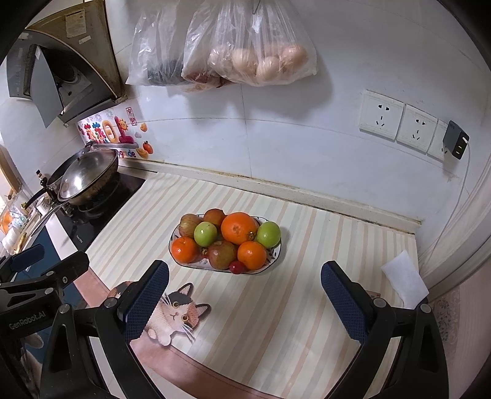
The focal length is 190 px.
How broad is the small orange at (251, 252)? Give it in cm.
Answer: approximately 6 cm
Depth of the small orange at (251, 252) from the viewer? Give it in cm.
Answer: approximately 38 cm
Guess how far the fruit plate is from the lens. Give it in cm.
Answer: approximately 42 cm
